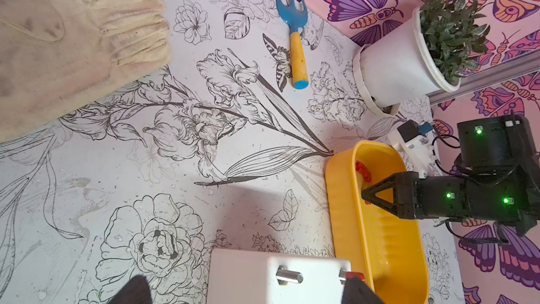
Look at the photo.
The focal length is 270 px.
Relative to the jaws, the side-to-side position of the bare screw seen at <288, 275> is three centimetres to the right.
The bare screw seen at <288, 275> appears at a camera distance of twenty-two centimetres.
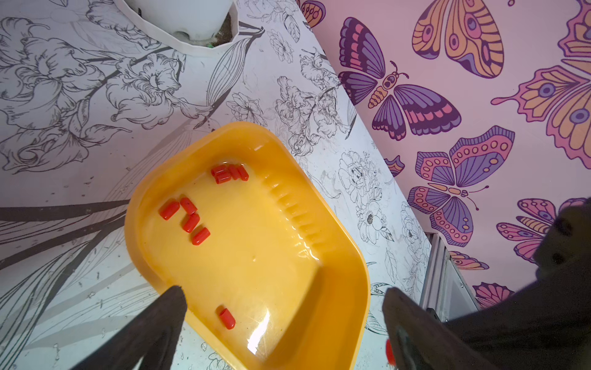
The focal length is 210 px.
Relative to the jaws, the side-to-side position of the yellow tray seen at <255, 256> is three centimetres to the left.
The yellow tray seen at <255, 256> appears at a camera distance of twenty-four centimetres.
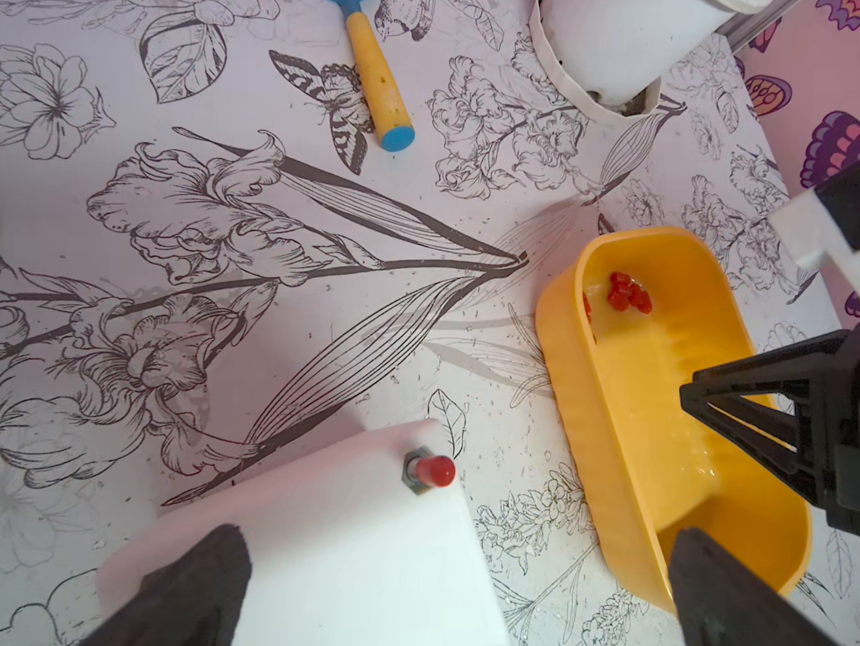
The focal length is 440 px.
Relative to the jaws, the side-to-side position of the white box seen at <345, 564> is four centimetres to the left.
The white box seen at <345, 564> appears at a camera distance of fourteen centimetres.
